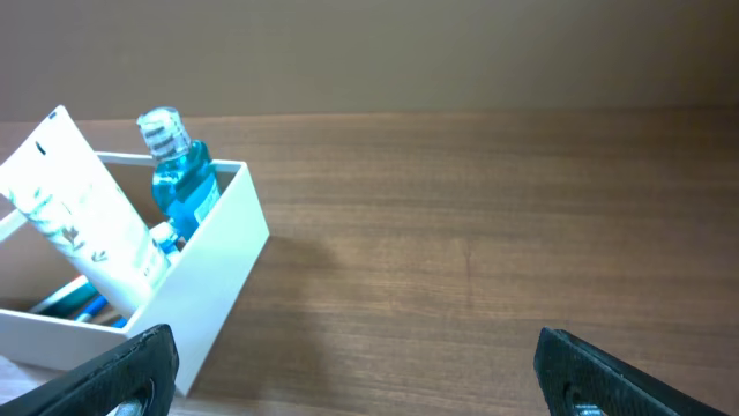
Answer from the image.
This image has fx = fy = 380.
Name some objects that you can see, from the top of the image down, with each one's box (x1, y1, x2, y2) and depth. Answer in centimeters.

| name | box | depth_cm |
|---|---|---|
| white tube | [0, 106, 170, 318] | 20.6 |
| blue bottle | [137, 107, 221, 240] | 31.0 |
| white box | [0, 153, 269, 395] | 30.1 |
| blue pen | [75, 296, 107, 322] | 34.7 |

